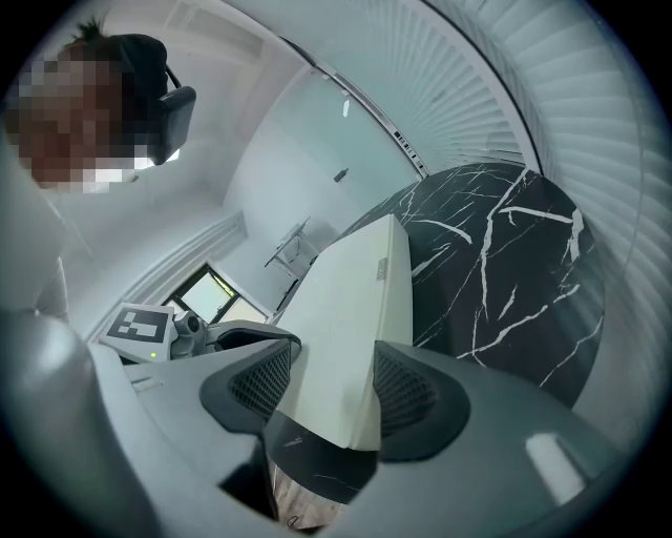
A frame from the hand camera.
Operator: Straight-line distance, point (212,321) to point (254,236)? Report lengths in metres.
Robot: 1.86 metres
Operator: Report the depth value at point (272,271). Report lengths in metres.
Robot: 3.37 metres
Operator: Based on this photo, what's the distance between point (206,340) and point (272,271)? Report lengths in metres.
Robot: 3.45 metres
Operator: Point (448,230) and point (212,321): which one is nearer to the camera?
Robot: point (448,230)
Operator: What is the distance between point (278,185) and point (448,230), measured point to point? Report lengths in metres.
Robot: 2.63 metres
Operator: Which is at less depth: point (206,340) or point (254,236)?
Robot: point (206,340)
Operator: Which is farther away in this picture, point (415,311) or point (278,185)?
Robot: point (278,185)
